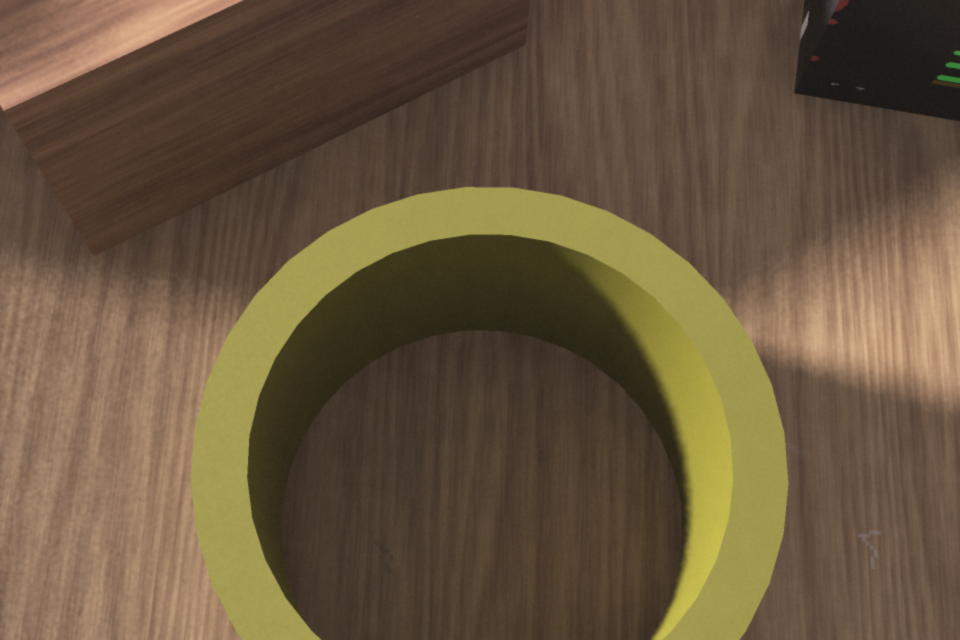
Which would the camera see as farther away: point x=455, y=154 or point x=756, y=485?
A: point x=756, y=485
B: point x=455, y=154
B
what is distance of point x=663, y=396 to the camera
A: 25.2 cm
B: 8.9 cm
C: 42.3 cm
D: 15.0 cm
A
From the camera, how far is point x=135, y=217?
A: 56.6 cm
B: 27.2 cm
B
